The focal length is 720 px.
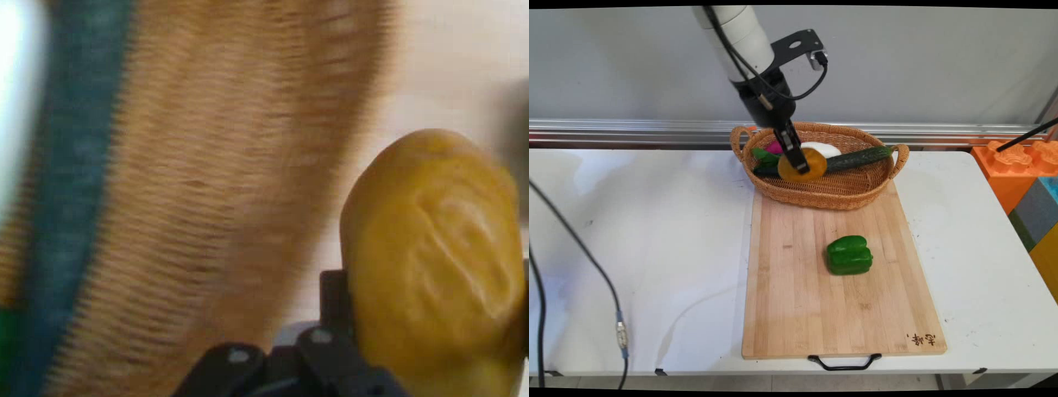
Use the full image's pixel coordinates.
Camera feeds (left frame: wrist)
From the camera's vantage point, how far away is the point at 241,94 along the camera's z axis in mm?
377

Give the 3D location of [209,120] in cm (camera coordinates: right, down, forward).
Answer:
(-2.9, -4.1, 37.6)

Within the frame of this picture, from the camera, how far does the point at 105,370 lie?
36.6 cm

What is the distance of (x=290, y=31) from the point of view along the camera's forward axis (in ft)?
1.239

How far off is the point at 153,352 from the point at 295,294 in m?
0.094

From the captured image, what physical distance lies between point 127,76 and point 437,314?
26.2 centimetres

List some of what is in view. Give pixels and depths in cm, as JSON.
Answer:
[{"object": "orange bread roll", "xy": [438, 257], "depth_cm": 15.9}]

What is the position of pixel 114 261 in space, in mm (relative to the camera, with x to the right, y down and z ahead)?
(-75, 32, 369)

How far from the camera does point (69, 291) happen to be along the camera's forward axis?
0.344 m

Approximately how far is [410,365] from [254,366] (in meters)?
0.046

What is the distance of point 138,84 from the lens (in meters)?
0.378

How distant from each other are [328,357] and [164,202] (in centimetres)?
25.3

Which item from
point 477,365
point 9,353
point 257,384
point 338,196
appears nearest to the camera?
point 257,384

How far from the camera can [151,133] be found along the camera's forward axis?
377 mm

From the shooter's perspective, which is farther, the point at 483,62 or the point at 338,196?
the point at 483,62

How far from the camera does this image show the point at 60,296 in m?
0.343

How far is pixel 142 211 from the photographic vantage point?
37.3 cm

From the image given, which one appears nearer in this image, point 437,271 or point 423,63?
point 437,271
